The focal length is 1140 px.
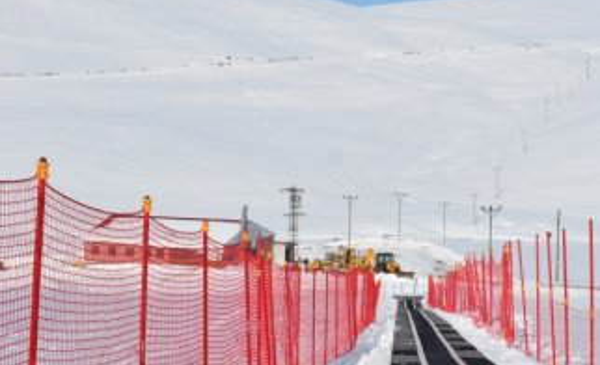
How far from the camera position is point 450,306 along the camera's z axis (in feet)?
218

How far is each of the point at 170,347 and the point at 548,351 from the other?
9.57 metres

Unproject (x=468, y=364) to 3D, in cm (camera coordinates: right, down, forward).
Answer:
(367, 396, 2461)

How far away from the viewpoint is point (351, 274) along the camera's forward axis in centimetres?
3439

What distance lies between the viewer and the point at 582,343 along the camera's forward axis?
3194 cm

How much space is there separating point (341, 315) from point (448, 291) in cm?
2616

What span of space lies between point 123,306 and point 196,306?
11.8ft

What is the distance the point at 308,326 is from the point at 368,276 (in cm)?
942

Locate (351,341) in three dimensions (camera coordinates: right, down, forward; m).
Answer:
(1.50, 4.64, 33.15)

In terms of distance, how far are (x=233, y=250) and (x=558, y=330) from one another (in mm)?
18549

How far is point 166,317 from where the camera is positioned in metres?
35.1

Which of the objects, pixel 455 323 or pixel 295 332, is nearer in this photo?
pixel 295 332

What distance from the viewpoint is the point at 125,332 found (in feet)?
105

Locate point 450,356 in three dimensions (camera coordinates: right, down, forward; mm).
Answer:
(3550, 4125, 26788)

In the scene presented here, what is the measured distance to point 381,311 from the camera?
60213 mm

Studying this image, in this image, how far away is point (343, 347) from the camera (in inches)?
1234

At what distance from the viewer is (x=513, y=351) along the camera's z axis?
29.2 m

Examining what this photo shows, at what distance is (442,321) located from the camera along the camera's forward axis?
4829 centimetres

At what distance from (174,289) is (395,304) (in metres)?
25.0
